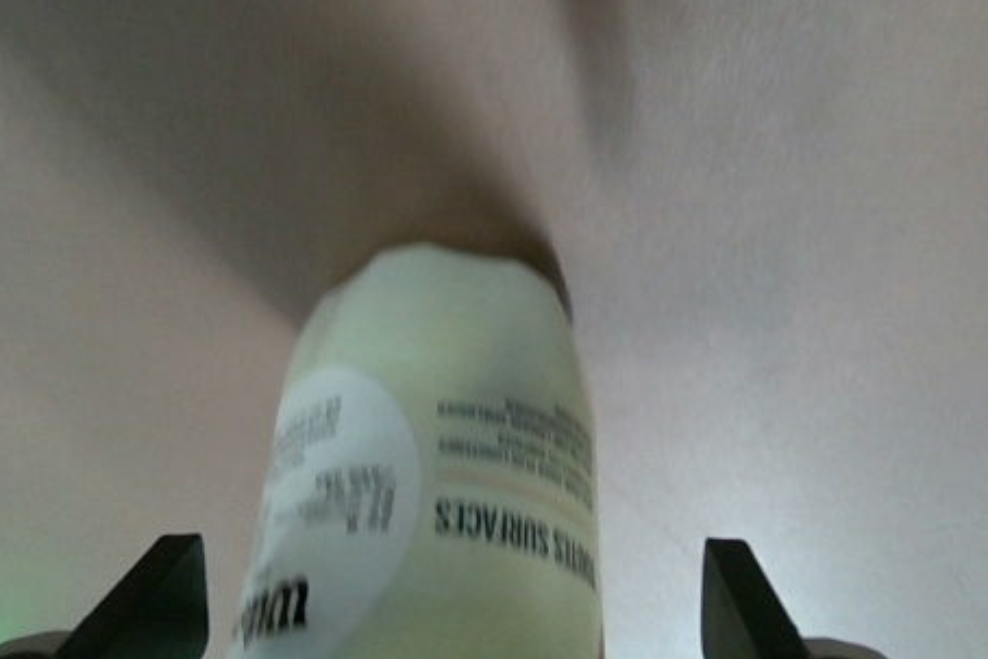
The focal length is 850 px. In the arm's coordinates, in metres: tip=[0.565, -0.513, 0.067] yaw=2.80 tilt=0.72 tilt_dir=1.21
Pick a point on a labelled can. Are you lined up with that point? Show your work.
Labelled can: pixel (425, 520)
Going straight down, the gripper lands at: (468, 298)
Gap right in the image ≈ -0.003 m
Gap up in the image ≈ 0.029 m (as if seen from straight overhead; perspective puts the point's pixel below the landing spot)
Image right, in the arm's axes = (cos(yaw), sin(yaw)) = (cos(2.80), sin(2.80)) = (-0.942, 0.335)
Image up, in the arm's axes = (-sin(yaw), cos(yaw)) = (-0.335, -0.942)
Move = gap right · image right + gap up · image up = -0.003 · (-0.942, 0.335) + 0.029 · (-0.335, -0.942) = (-0.007, -0.028) m
Target = tip + move = (0.565, -0.513) + (-0.007, -0.028) = (0.558, -0.541) m
Distance to move = √((-0.007)² + (-0.028)²) = 0.029 m
Lined up (within 0.02 m)? 0.029 ≥ 0.02, so no
